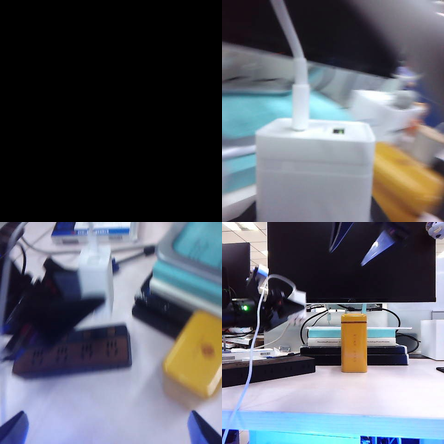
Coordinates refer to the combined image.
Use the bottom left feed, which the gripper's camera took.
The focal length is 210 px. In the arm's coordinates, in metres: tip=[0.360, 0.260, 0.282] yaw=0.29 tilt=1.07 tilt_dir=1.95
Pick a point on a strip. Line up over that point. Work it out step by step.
Strip: pixel (76, 354)
Spot straight below the gripper: (148, 439)
Gap right in the picture ≈ -0.111 m
Gap up in the picture ≈ 0.122 m
Picture right, in the arm's axes = (cos(yaw), sin(yaw)) = (cos(0.29), sin(0.29)) = (0.958, 0.286)
Picture up, in the arm's axes = (-sin(yaw), cos(yaw)) = (-0.286, 0.958)
Move = gap right × picture right + gap up × picture up = -0.111 × (0.958, 0.286) + 0.122 × (-0.286, 0.958) = (-0.141, 0.085) m
Goal = tip + move = (0.360, 0.260) + (-0.141, 0.085) = (0.219, 0.345) m
Length of the move = √((-0.141)² + 0.085²) = 0.165 m
Lined up to begin with (within 0.02 m)? 0.165 ≥ 0.02, so no
